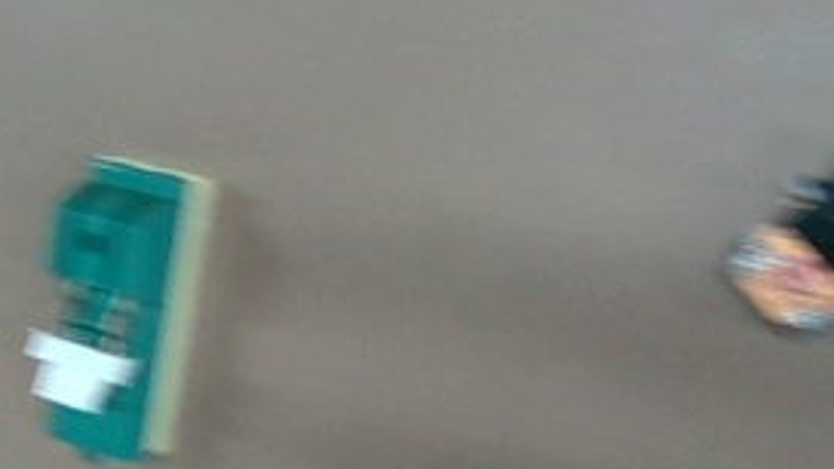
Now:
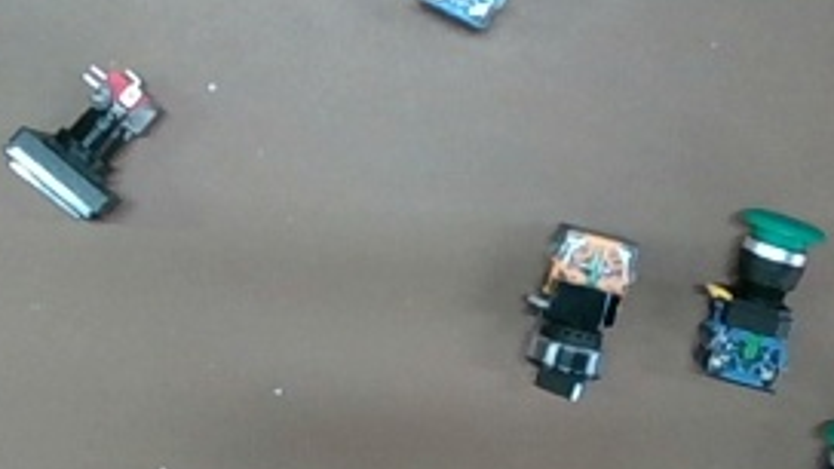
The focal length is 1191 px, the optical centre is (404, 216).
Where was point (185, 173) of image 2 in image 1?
out of view
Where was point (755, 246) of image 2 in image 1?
out of view
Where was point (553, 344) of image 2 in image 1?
out of view
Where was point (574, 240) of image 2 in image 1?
out of view
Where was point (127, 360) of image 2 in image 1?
out of view
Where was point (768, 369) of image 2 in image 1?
out of view
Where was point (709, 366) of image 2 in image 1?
out of view
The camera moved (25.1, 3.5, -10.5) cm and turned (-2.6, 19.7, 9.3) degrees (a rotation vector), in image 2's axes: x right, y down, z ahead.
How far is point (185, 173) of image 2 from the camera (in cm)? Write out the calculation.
In image 1: out of view, so can't triangulate
Depth by eye ~ 54.8 cm
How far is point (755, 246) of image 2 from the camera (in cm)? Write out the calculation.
In image 1: out of view, so can't triangulate
Depth by eye ~ 53.4 cm
